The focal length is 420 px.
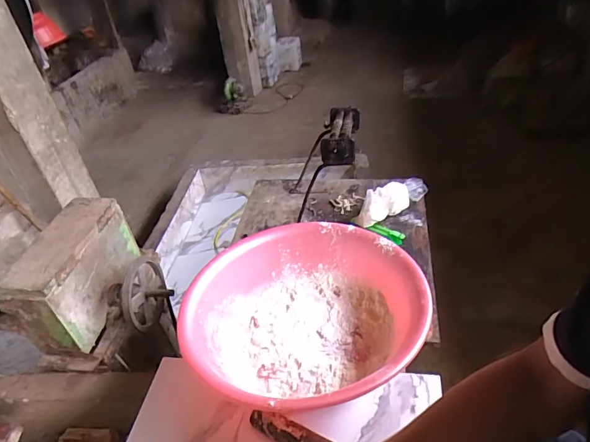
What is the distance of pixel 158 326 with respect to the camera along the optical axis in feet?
4.118

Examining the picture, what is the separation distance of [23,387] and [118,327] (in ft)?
0.831

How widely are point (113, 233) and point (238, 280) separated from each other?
19.25 inches

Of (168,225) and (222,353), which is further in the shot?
(168,225)

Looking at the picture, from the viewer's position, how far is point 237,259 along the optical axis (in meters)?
0.860

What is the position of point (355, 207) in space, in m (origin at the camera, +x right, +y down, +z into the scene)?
(0.155, -0.036, 1.089)

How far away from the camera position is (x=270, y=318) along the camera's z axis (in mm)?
833

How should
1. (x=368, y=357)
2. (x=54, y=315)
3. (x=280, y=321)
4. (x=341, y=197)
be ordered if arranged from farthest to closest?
1. (x=341, y=197)
2. (x=54, y=315)
3. (x=280, y=321)
4. (x=368, y=357)

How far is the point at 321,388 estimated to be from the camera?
692mm

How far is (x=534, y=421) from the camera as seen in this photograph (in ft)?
1.271

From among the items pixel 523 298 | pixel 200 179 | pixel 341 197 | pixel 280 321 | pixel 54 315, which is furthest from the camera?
pixel 200 179

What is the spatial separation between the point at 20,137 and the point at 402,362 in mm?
1677

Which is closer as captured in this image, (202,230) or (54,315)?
(54,315)

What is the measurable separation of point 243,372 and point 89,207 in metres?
0.673

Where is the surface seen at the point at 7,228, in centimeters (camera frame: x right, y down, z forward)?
(-118.2, 3.2, 173.8)

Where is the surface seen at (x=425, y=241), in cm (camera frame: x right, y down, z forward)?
(29.6, 4.7, 95.8)

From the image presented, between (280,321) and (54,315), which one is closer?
(280,321)

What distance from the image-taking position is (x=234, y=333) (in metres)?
0.797

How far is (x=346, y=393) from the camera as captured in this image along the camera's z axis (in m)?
0.562

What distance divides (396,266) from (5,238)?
165.8cm

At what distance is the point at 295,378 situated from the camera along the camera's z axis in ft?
2.340

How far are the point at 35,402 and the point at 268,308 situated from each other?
65.6 centimetres

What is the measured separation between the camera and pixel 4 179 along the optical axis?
1.723m
